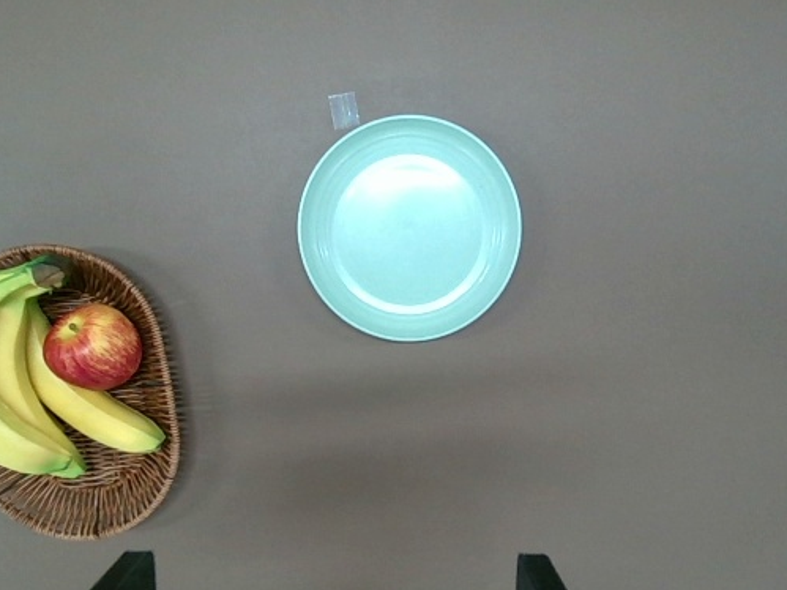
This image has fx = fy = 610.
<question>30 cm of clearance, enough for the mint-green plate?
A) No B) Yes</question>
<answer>B</answer>
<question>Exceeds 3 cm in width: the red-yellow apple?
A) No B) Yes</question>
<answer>B</answer>
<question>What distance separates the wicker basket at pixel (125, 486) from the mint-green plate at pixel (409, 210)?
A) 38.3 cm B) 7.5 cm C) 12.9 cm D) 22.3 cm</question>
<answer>A</answer>
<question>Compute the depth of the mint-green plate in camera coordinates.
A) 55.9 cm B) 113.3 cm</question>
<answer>A</answer>
